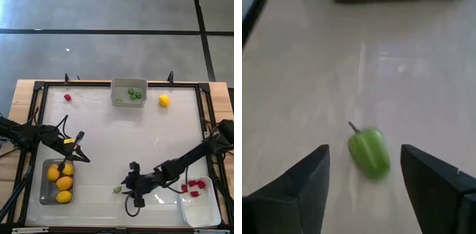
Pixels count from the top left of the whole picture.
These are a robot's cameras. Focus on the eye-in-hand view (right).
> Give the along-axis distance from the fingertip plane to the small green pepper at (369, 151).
~1.3 in
